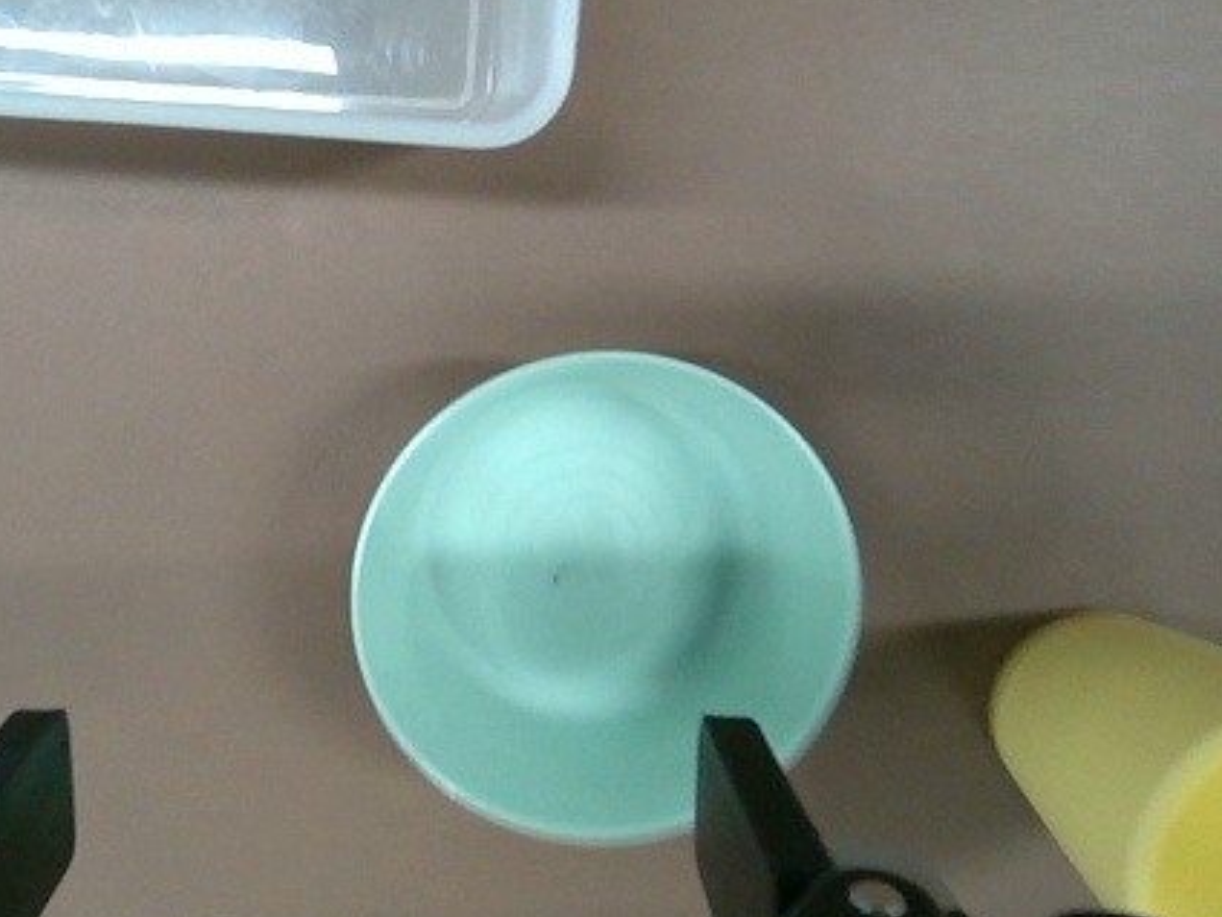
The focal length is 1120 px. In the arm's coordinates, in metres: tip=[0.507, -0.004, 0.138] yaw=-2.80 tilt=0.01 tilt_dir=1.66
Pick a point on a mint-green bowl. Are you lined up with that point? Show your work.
Mint-green bowl: pixel (606, 555)
Going straight down, the gripper lands at: (416, 548)
Offset right in the picture ≈ 0.052 m
Offset up in the picture ≈ -0.004 m
Picture right, in the arm's axes = (cos(yaw), sin(yaw)) = (cos(-2.80), sin(-2.80)) = (-0.942, -0.335)
Picture up, in the arm's axes = (-sin(yaw), cos(yaw)) = (0.335, -0.942)
Move = offset right × picture right + offset up × picture up = 0.052 × (-0.942, -0.335) + (-0.004) × (0.335, -0.942) = (-0.050, -0.014) m
New position = tip + move = (0.507, -0.004) + (-0.050, -0.014) = (0.457, -0.018) m
Length of the move = √((-0.050)² + (-0.014)²) = 0.052 m
Lined up (within 0.02 m)? 0.052 ≥ 0.02, so no
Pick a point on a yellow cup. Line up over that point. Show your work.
Yellow cup: pixel (1197, 777)
Going straight down, the gripper lands at: (416, 548)
Offset right in the picture ≈ 0.165 m
Offset up in the picture ≈ -0.033 m
Picture right, in the arm's axes = (cos(yaw), sin(yaw)) = (cos(-2.80), sin(-2.80)) = (-0.942, -0.335)
Picture up, in the arm's axes = (-sin(yaw), cos(yaw)) = (0.335, -0.942)
Move = offset right × picture right + offset up × picture up = 0.165 × (-0.942, -0.335) + (-0.033) × (0.335, -0.942) = (-0.166, -0.024) m
New position = tip + move = (0.507, -0.004) + (-0.166, -0.024) = (0.341, -0.028) m
Length of the move = √((-0.166)² + (-0.024)²) = 0.168 m
Already lined up (within 0.02 m)? 0.168 ≥ 0.02, so no
